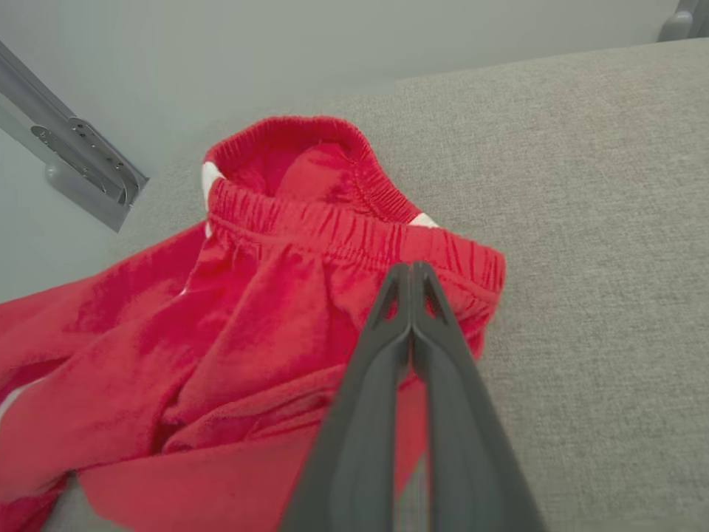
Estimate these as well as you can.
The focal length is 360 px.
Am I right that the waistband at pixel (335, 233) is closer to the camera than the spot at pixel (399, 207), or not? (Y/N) Y
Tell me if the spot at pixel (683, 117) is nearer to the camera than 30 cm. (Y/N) Y
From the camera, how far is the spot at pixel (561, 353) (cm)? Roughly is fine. It's about 14 cm away.
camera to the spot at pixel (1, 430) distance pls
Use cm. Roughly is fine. Close to 17 cm.
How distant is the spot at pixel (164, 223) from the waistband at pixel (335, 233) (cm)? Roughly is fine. About 17 cm.
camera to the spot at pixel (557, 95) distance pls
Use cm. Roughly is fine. The camera is 23 cm from the spot at pixel (557, 95).
